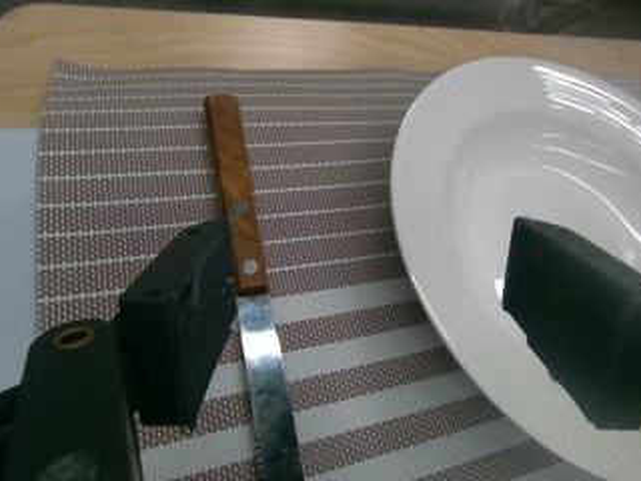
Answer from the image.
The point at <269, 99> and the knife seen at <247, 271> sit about 0.11 m from each other.
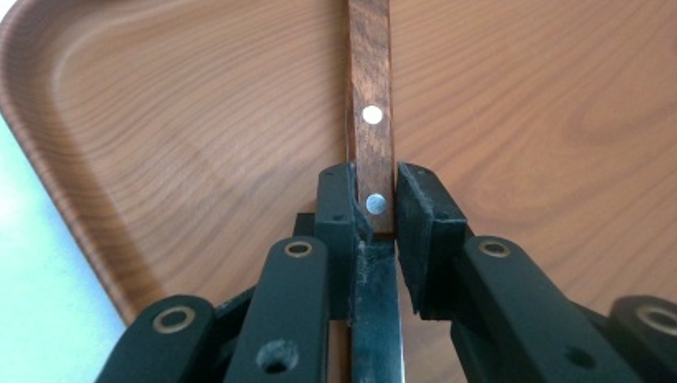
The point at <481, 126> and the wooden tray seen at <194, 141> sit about 0.10 m from each other.
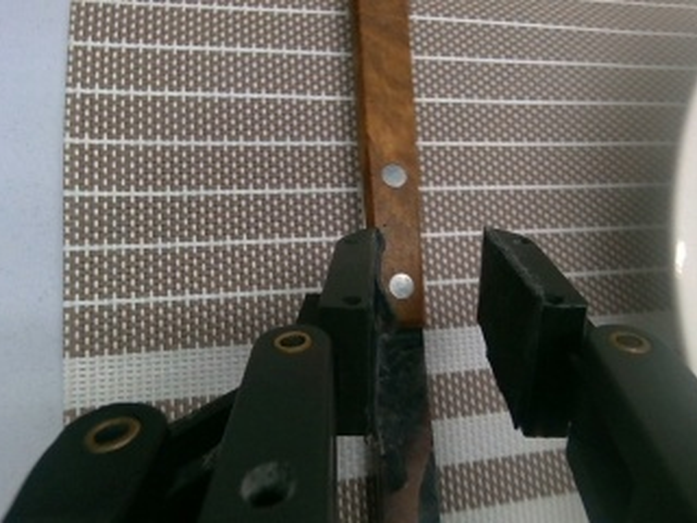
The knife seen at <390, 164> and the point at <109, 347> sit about 0.08 m from each other.
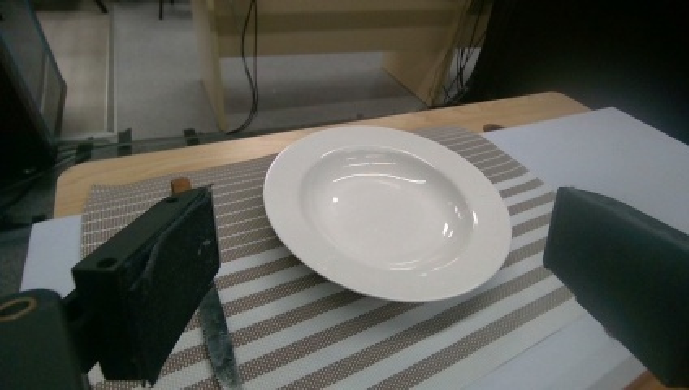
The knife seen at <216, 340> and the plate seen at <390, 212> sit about 0.18 m from each other.
